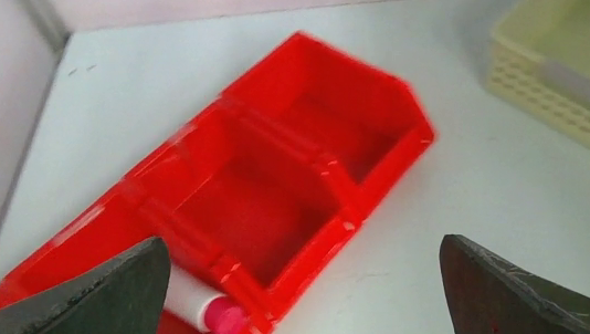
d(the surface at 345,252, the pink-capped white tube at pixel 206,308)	15cm
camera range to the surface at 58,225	49cm
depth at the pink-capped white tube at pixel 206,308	36cm
